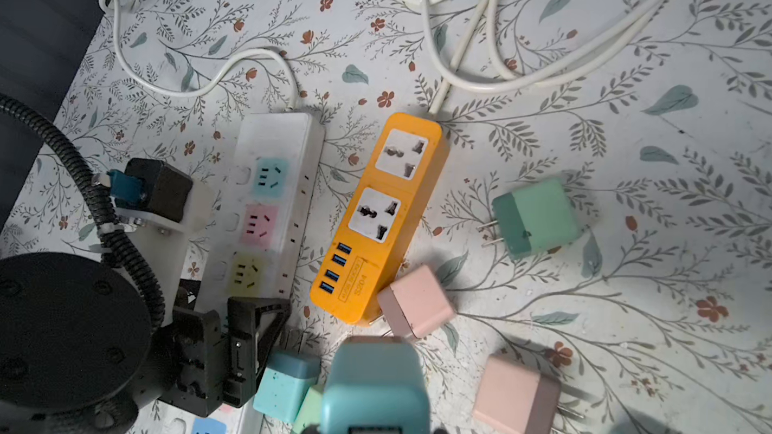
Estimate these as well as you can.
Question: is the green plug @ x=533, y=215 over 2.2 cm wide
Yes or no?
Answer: yes

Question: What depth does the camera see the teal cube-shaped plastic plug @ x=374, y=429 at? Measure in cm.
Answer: approx. 8.4 cm

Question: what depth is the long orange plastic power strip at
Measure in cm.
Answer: approx. 28.1 cm

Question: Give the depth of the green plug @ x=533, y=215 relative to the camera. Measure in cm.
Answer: approx. 24.6 cm

